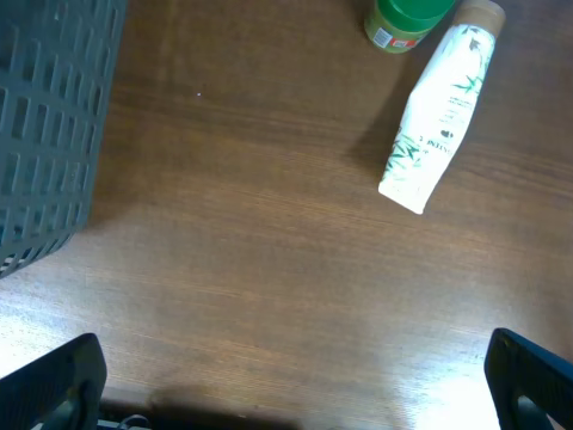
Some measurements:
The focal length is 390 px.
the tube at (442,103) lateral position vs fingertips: right: 14.4 centimetres
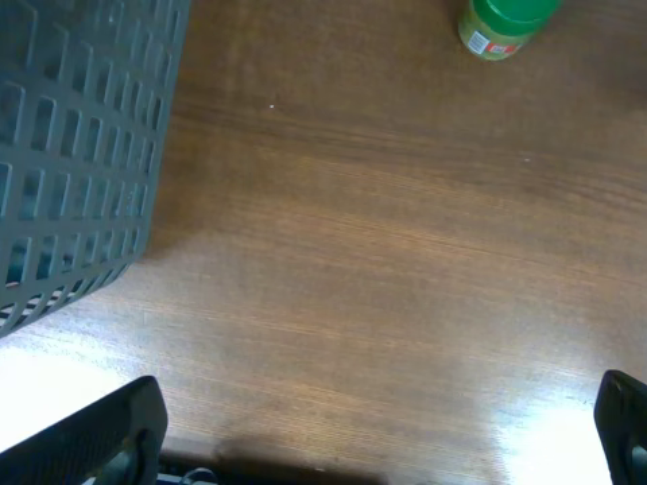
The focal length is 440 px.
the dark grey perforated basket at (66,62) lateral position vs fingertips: left: 16.8 centimetres
